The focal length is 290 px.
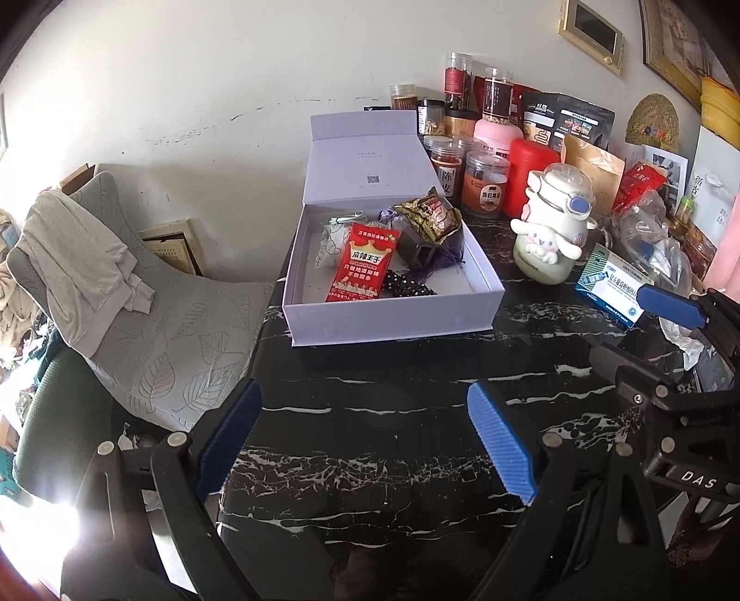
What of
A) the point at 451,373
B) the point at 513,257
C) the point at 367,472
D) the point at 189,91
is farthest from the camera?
the point at 189,91

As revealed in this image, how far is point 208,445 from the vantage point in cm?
6.7

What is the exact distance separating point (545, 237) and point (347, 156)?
372 millimetres

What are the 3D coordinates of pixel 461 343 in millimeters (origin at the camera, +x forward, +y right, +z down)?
(295, 104, 50)

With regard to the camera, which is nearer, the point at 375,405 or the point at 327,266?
the point at 375,405

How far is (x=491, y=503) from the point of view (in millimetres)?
172

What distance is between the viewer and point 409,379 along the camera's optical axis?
266mm

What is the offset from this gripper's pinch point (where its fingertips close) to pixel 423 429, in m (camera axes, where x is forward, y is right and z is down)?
(0.098, 0.052, 0.082)

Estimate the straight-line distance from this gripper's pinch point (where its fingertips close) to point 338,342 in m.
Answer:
0.171

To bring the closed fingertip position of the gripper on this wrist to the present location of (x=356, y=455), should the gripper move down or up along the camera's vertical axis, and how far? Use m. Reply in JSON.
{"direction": "down", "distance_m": 0.099}

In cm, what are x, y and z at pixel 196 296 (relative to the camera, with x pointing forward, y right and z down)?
(76.3, -52.0, -0.4)

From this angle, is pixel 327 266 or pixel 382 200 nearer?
pixel 327 266

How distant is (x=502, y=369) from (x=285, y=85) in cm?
70.5

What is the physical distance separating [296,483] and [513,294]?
336 millimetres

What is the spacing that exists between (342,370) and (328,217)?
0.257 metres

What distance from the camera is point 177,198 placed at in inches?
27.48

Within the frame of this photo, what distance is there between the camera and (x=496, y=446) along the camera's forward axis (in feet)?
0.262

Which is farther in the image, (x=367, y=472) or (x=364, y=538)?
(x=367, y=472)

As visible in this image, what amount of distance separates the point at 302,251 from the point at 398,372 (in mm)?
205

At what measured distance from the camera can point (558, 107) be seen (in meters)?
0.377

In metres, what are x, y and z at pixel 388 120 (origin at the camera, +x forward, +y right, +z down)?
(0.519, 0.048, -0.375)

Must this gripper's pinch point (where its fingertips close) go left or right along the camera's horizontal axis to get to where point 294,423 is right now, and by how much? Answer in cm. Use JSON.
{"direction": "left", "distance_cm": 6.4}

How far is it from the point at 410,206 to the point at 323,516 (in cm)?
37.8

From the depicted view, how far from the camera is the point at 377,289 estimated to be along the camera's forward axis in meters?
0.315

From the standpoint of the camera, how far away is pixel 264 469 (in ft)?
0.663

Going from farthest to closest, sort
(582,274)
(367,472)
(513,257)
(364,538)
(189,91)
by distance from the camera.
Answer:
(189,91)
(513,257)
(582,274)
(367,472)
(364,538)

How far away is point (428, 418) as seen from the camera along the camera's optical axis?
236 mm
